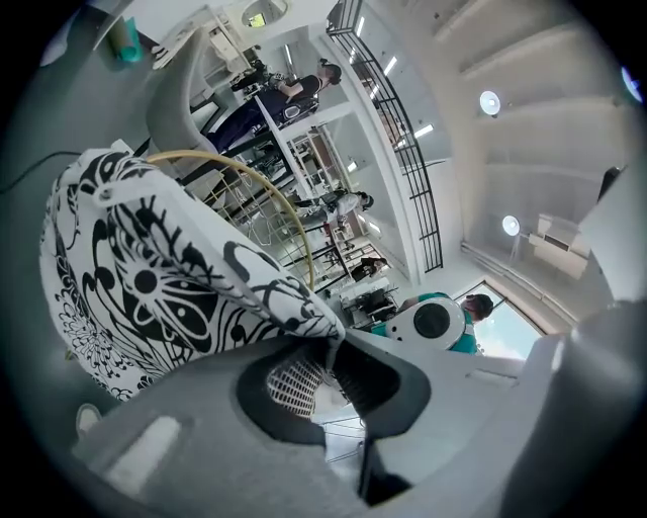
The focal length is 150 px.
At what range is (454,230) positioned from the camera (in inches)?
162.37

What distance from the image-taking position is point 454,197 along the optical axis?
12.194 feet

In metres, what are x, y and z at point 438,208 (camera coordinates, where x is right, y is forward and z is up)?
(3.373, 3.863, 1.394)

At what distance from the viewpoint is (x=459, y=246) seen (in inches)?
171.15

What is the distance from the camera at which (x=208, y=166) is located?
314 mm

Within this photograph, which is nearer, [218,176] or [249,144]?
[218,176]

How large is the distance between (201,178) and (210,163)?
66 millimetres

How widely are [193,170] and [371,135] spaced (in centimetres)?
370.0

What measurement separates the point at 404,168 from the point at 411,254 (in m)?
2.31

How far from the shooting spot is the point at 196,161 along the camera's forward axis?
0.916 feet

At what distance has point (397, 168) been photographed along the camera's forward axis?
9.848 feet

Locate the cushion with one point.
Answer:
[152, 272]

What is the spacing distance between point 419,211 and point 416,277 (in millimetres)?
1962

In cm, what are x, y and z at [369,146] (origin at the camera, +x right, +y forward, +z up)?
(99.6, 294.6, 246.3)

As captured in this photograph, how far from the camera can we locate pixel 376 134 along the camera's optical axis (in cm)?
274.2

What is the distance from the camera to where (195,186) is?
0.35 meters
